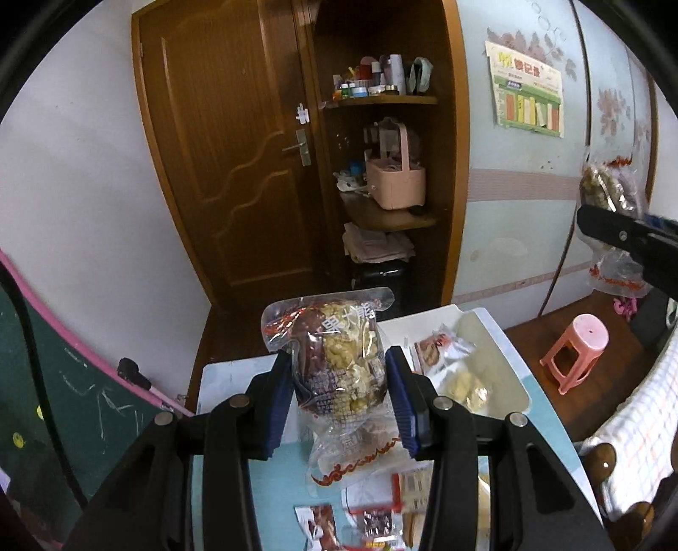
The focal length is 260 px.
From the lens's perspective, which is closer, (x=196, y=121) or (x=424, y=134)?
(x=424, y=134)

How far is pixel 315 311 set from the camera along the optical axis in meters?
0.102

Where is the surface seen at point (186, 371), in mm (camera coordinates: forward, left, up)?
(1141, 783, -435)

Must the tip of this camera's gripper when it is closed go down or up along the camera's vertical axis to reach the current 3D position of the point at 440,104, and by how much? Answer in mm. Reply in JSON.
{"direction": "up", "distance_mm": 577}

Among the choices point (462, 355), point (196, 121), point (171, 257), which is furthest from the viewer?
point (171, 257)

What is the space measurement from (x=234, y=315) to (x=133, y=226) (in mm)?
884

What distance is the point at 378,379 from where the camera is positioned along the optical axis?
0.097 m

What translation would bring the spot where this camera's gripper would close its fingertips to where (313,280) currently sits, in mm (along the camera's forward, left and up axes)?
(1496, 145, 78)

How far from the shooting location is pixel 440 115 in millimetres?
613

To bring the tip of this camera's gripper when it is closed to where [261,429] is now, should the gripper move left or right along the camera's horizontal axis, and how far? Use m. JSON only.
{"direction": "left", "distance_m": 0.021}

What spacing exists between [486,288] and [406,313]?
0.444 meters

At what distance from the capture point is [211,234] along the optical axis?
1.340 meters

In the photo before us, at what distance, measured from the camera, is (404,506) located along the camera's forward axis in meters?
0.259

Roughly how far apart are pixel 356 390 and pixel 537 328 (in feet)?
5.373

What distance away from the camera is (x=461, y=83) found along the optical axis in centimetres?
48.6

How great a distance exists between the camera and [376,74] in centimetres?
75.6

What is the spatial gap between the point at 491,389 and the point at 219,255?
1478mm

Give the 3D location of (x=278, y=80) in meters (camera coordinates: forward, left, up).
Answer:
(0.907, 0.272, 0.964)

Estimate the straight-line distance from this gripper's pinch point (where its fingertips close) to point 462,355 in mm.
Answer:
355

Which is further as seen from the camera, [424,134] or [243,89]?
[243,89]

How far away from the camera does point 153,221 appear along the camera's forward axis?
1.023 meters

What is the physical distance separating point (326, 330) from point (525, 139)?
3.200 ft

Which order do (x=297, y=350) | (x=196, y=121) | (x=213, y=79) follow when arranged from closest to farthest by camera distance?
(x=297, y=350) → (x=213, y=79) → (x=196, y=121)

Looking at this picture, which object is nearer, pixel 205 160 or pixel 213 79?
pixel 213 79

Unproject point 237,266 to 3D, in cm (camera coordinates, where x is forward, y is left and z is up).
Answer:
(148.8, 59.9, 12.8)

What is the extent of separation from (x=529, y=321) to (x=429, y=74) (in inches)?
55.82

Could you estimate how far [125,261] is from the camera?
80.3 cm
